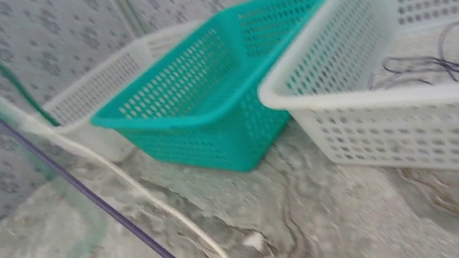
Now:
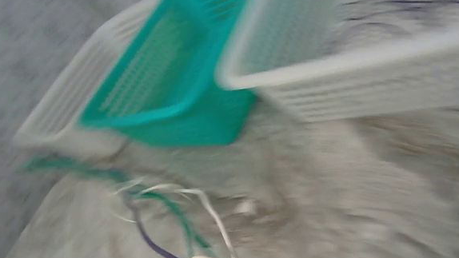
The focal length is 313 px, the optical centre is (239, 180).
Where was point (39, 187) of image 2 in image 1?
[31, 181]
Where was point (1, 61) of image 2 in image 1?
[30, 49]
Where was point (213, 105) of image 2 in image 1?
[241, 125]
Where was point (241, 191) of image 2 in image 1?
[251, 223]
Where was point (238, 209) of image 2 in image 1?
[245, 242]
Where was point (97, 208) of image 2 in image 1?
[87, 212]
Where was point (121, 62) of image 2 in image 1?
[150, 71]
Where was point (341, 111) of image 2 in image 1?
[380, 156]
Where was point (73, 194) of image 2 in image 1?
[65, 194]
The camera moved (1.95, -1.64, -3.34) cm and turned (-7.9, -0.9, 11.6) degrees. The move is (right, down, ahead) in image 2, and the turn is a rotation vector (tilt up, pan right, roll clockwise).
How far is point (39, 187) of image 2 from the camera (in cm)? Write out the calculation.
In image 1: (31, 181)
Lens distortion: small
With the camera's turn undone = (31, 181) rotated by (7.9, 0.9, -11.6) degrees = (38, 179)
Shift in y = 179 − 187 = -8 px, too small to triangulate
Depth ≈ 70.1 cm
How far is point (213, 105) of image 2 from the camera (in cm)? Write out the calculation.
In image 1: (241, 125)
Lens distortion: small
With the camera's turn undone = (241, 125) rotated by (7.9, 0.9, -11.6) degrees = (230, 80)
Shift in y = 80 − 105 = -25 px
Pixels from centre = 80 − 180 = -100 px
Depth = (focal length × move down − pixels from centre × move ahead) / shift = (313 × (-1.64) − (-100) × (-3.34)) / (-25) = (-513.32 − 334) / (-25) = -847.32 / (-25) = 33.9 cm
